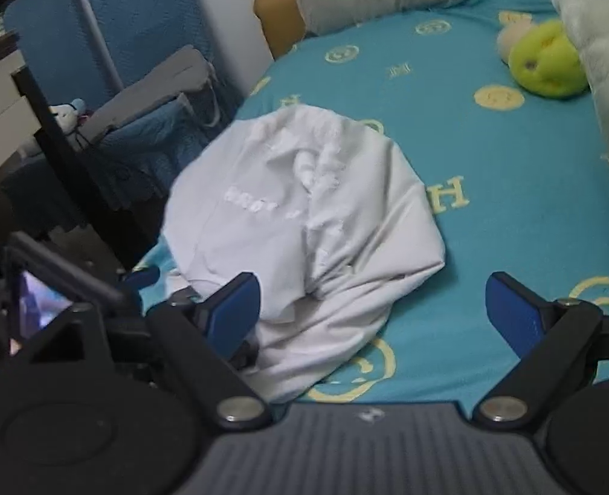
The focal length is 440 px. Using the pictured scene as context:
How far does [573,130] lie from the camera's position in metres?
0.457

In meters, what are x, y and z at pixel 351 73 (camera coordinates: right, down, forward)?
(0.083, -0.319, 0.781)

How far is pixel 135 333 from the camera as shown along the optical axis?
9.2 cm

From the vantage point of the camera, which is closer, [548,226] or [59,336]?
[59,336]

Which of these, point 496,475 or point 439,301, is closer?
point 496,475

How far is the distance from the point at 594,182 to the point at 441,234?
0.173 metres

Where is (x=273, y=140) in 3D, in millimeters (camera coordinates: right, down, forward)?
(-33, -110, 458)

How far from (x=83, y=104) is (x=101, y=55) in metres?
0.185

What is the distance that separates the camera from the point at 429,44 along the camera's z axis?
2.518 ft

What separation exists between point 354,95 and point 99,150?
71.5 cm

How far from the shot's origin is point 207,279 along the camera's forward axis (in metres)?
0.379

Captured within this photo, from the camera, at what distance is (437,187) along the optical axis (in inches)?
18.12

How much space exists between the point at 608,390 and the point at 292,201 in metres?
0.345

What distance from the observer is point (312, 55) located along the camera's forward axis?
0.943m

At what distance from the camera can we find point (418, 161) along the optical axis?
50.9cm

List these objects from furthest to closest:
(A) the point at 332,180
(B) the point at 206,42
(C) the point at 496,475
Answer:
(B) the point at 206,42
(A) the point at 332,180
(C) the point at 496,475

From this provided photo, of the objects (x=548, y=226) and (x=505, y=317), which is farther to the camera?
(x=548, y=226)

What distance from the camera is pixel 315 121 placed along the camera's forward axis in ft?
1.503

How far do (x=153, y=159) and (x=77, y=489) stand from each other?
1141 millimetres

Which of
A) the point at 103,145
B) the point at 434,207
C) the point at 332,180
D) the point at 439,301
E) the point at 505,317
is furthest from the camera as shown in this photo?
the point at 103,145

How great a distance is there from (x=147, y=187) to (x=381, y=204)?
0.922 m

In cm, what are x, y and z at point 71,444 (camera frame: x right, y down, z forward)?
(-3.2, 2.7, 5.1)

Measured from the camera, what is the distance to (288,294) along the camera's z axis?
338 millimetres
